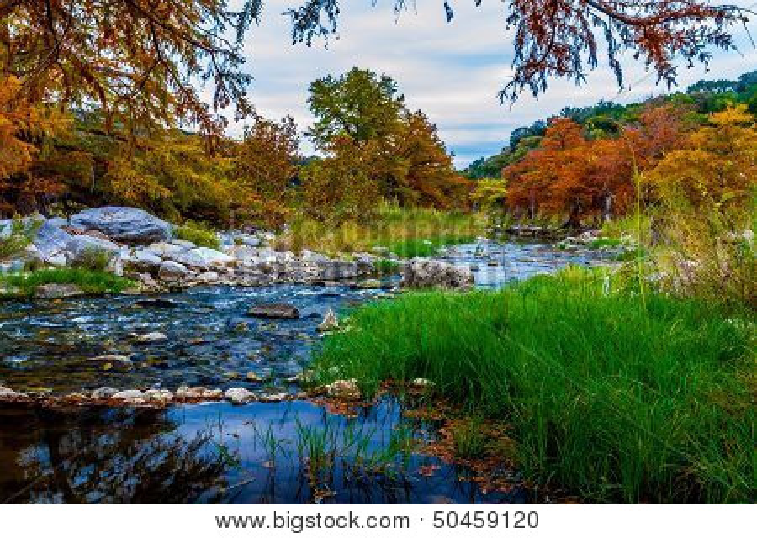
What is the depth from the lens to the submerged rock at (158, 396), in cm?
387.9
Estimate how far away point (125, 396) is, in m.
3.857
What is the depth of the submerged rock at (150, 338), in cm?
579.3
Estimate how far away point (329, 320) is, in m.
6.574
